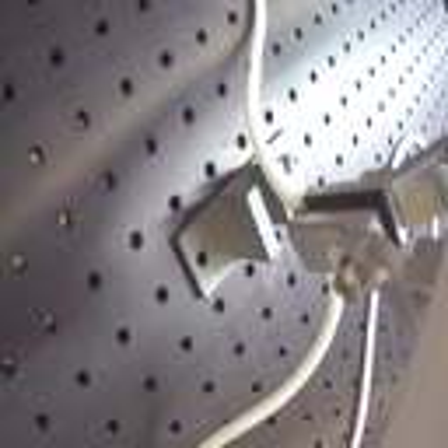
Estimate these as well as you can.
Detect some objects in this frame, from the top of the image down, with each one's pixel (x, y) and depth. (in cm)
- perforated metal pegboard: [120, 120], 16.8 cm
- white cable: [411, 141], 32.3 cm
- metal bracket: [243, 218], 18.6 cm

